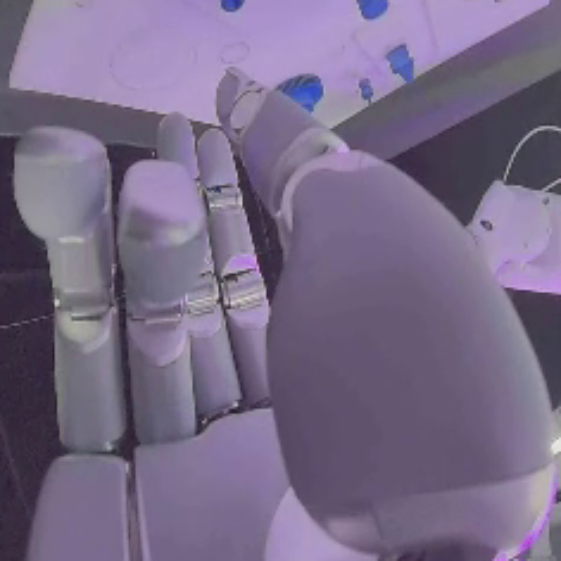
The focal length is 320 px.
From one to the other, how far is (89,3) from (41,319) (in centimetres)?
73.6

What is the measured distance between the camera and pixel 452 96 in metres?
0.471

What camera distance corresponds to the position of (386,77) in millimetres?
328

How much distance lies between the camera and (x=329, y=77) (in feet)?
0.978

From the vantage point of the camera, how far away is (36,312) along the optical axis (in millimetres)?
651

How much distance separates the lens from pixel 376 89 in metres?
0.352

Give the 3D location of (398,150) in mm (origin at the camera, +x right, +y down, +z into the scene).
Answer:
(289, -249, 721)

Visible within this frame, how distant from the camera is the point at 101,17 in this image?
0.146 meters

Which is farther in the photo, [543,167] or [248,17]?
[543,167]

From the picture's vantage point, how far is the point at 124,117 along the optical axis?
254 mm

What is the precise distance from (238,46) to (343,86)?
15.6 centimetres

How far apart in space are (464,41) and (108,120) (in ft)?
1.284

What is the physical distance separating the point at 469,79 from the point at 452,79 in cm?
4.6

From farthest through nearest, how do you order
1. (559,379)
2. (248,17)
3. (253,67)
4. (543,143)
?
(559,379), (543,143), (253,67), (248,17)

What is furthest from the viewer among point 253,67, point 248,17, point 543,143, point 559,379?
point 559,379

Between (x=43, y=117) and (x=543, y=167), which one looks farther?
(x=543, y=167)

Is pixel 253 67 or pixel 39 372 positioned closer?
pixel 253 67

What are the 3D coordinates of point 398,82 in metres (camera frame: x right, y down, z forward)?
(0.150, -0.199, 0.355)

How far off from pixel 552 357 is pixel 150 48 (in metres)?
1.389

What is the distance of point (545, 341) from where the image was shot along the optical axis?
943mm

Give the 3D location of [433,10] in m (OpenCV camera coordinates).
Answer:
(0.138, -0.191, 0.223)

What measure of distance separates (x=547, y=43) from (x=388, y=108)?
30.7cm

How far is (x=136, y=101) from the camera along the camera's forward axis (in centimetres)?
23.7
